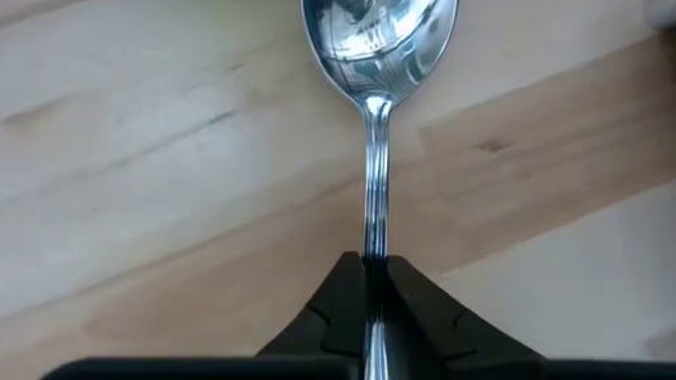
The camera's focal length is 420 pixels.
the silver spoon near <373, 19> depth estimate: 10.7 centimetres
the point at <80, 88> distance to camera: 11.8 centimetres
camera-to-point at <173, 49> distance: 12.0 centimetres
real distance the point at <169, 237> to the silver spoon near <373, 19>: 8.2 centimetres
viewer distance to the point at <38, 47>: 11.7 centimetres
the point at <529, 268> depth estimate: 12.6 centimetres
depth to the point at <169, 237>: 11.9 centimetres
